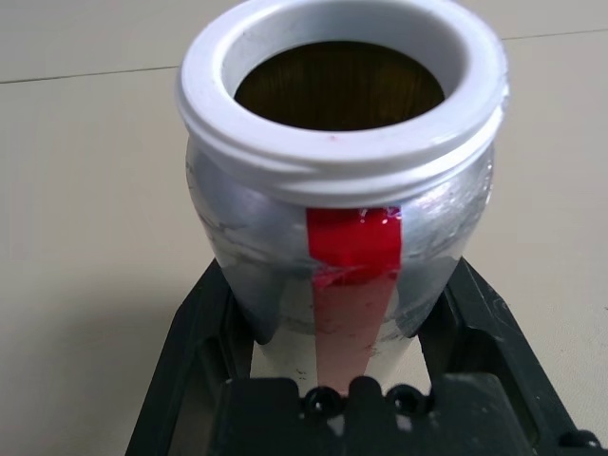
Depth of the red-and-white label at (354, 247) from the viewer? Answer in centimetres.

5.5 cm

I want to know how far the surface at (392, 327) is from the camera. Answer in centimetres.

7.7 cm

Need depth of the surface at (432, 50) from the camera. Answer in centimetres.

6.4 cm

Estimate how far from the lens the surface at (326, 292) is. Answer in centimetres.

6.2 cm

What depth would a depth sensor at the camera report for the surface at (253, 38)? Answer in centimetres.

6.6 cm

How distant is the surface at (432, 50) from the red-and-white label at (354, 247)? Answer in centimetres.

3.7 cm

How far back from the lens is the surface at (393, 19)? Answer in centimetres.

6.6 cm

